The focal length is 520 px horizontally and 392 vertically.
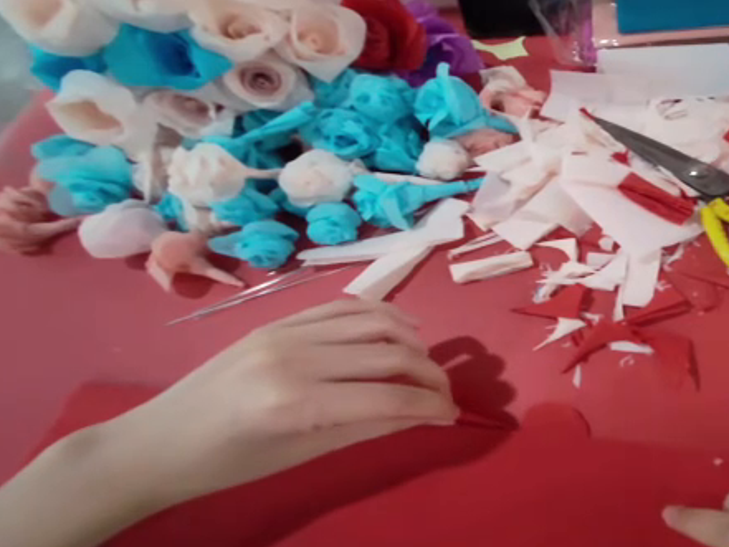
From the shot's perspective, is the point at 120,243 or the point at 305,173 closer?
the point at 305,173

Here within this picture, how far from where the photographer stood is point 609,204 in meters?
0.243

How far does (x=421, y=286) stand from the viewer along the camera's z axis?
28.5 centimetres

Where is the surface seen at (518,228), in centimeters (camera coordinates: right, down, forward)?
(8.1, -3.3, 27.3)

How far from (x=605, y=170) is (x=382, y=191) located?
0.122m

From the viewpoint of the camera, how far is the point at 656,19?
0.297 metres

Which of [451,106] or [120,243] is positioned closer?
[451,106]

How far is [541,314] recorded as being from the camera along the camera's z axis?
245mm

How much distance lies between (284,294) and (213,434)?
0.447 ft

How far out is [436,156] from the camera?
30.7 cm

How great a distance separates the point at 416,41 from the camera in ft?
1.080

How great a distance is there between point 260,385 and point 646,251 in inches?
7.24

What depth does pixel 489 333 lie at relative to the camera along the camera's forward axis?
252mm

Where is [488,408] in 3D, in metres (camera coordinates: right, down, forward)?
(0.055, 0.081, 0.231)

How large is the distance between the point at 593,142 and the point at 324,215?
0.161 metres

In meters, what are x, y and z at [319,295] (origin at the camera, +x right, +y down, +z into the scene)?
(-0.020, 0.016, 0.303)

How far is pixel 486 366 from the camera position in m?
0.243

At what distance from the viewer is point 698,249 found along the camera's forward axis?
0.227 meters

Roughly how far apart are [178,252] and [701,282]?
0.908ft

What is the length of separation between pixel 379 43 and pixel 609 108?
0.149 metres
